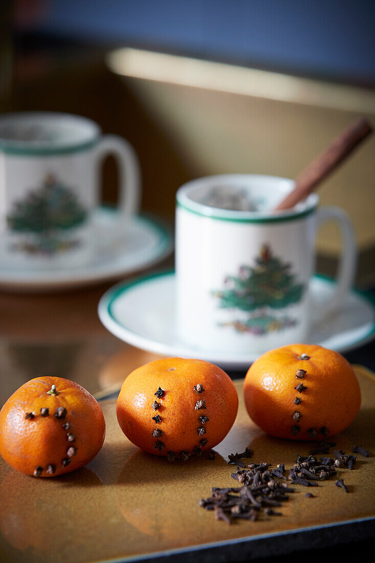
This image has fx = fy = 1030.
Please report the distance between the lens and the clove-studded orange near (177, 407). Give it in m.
0.482
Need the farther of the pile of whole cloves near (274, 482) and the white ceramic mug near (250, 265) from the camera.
white ceramic mug
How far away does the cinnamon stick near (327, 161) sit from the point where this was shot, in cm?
59.7
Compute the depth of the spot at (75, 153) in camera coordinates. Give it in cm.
68.1
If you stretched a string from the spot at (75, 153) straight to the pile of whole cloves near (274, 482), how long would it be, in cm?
29.7
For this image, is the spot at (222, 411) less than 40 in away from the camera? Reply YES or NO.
YES
